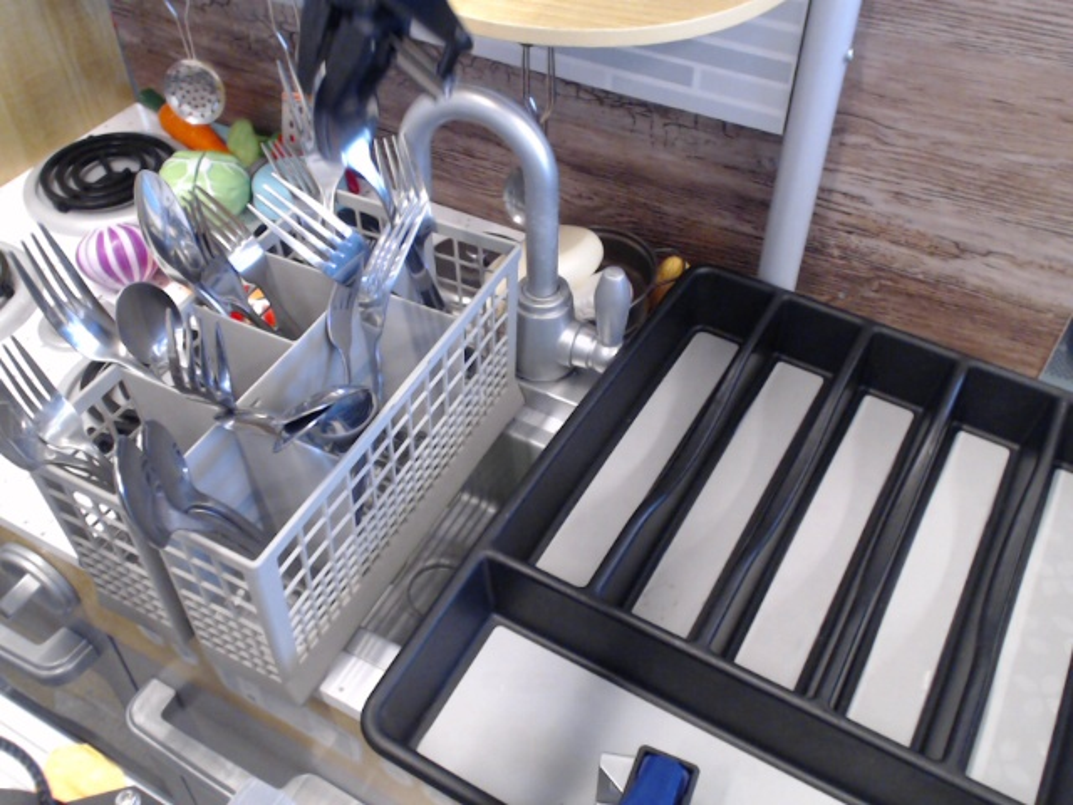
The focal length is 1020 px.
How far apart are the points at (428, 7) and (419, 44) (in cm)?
1.8
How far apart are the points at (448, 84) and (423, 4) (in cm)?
3.2
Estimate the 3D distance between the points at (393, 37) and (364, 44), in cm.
1.2
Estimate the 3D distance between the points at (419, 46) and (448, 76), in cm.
1.8
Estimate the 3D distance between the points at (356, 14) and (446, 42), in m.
0.042
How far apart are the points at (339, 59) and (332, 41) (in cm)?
2.0
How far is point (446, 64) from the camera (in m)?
0.403
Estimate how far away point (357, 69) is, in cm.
41.6
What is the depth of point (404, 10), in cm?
39.3
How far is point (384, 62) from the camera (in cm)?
43.7
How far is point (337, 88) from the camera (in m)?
0.429
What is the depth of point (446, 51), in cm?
39.9
